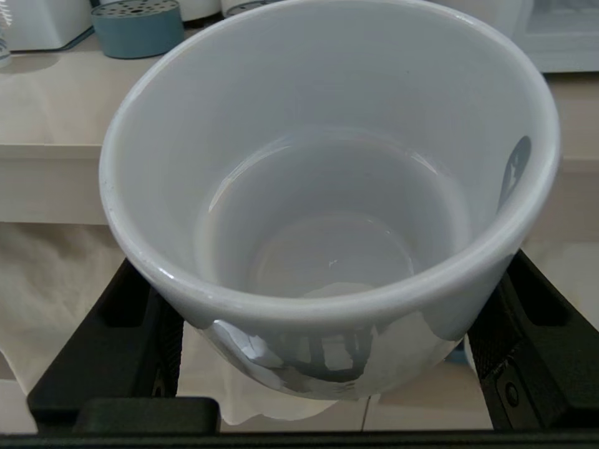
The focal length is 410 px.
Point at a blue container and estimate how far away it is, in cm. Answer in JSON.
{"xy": [138, 25], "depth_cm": 51.6}
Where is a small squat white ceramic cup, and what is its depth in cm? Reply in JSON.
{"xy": [329, 154], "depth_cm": 12.6}
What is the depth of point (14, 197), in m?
0.420
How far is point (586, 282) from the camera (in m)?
0.576
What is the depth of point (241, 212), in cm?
12.6
